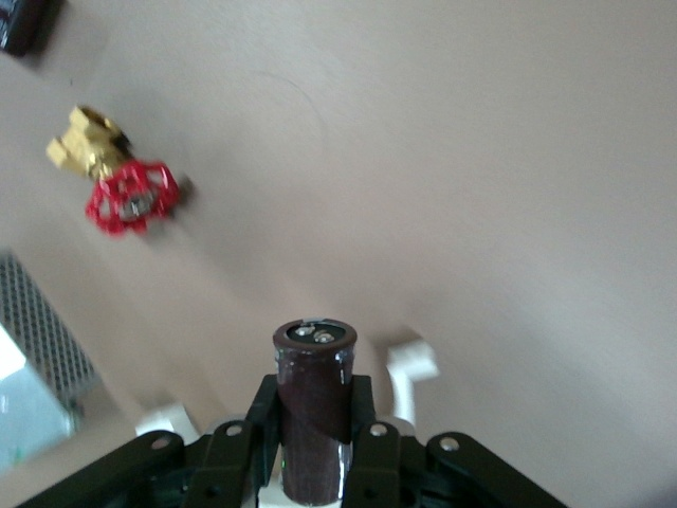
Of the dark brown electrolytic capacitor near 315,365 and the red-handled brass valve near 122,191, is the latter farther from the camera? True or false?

True.

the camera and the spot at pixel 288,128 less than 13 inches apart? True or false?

True.

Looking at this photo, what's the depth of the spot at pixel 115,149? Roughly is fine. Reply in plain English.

About 9 inches from the camera.

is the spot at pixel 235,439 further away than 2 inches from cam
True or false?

True.

